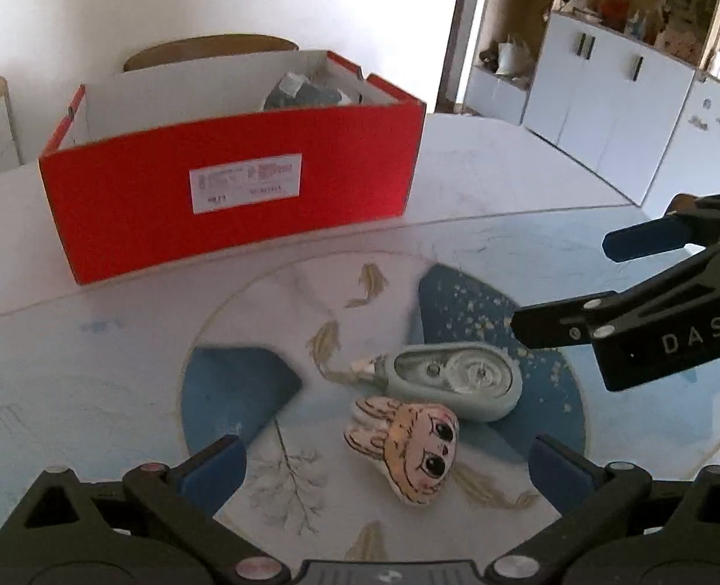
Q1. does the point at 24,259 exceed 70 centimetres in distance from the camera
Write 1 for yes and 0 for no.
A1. 0

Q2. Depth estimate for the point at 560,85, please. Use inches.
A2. It's 83.7 inches away.

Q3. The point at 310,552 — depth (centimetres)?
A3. Its depth is about 17.0 centimetres.

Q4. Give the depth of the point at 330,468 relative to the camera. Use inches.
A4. 8.0 inches or so.

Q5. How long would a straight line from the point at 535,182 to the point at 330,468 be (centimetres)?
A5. They're about 42.0 centimetres apart.

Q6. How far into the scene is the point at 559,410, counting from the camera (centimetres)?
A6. The camera is 24.2 centimetres from the point at 559,410.

